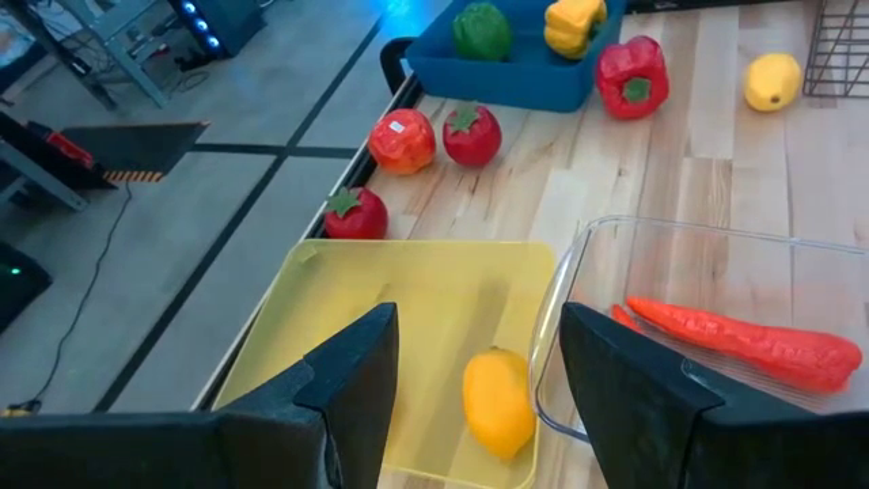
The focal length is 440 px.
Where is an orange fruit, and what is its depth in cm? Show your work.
Position in the image: (496, 400)
Endpoints: (488, 347), (507, 460)
Span in the image = √((507 - 488)² + (460 - 347)²) = 115 px
Physical span ≈ 8.0 cm
Distance from the camera = focal length × physical span / span in the image = 440 × 8.0 / 115 = 30.6 cm
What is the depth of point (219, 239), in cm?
192.7
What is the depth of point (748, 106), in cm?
46.9
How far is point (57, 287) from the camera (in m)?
2.051
